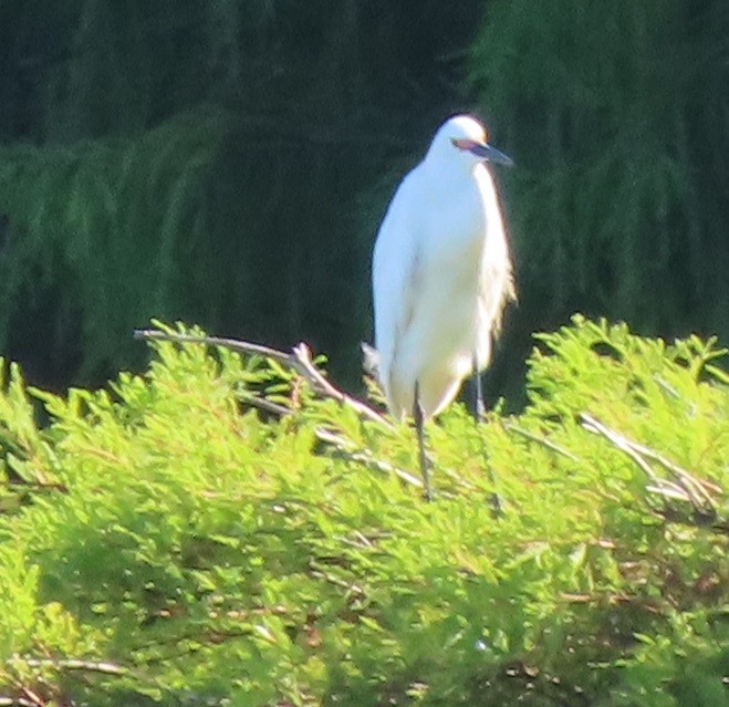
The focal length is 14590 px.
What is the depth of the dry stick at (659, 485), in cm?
1677.6
